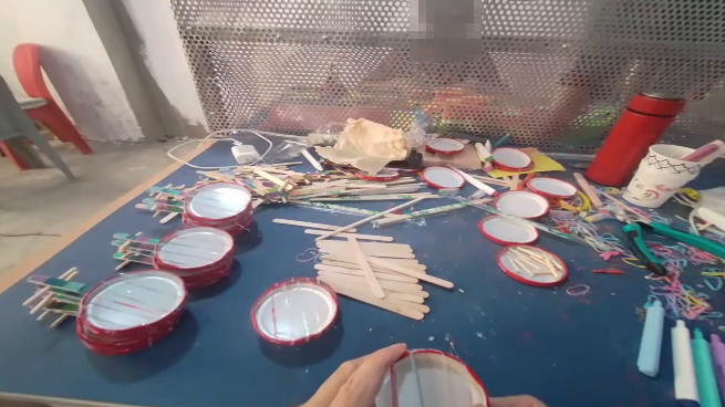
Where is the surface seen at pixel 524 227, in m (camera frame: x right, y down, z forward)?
(0.212, 0.041, 0.460)

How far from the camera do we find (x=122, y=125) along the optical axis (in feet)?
8.030

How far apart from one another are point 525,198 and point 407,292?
27.0cm

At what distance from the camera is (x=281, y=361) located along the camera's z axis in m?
0.301

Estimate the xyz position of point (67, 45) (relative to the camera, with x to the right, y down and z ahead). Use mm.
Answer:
(-1654, -1180, 1900)

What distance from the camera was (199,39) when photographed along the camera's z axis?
58.9cm

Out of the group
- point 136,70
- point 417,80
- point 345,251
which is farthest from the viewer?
point 136,70

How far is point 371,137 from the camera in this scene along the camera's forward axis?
2.018 feet

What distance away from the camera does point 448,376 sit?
0.239 meters

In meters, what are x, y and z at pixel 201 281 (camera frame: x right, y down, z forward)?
(-0.160, 0.102, 0.360)

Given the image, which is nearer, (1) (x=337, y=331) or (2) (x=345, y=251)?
(1) (x=337, y=331)

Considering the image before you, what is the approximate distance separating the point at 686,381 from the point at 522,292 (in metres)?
0.138

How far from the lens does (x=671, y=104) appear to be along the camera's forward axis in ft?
1.546

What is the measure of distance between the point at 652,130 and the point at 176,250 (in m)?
0.675

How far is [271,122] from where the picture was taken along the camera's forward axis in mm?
723

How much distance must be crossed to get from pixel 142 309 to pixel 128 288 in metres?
0.031

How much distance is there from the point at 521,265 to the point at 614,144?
0.338m

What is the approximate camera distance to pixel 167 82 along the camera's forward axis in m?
2.386

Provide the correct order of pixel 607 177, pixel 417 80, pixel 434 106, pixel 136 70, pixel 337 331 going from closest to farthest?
1. pixel 337 331
2. pixel 607 177
3. pixel 434 106
4. pixel 417 80
5. pixel 136 70

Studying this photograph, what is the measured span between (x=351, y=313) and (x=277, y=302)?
2.81 inches

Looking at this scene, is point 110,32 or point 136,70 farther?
point 136,70

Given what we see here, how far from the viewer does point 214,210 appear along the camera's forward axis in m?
0.403

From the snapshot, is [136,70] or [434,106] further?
[136,70]
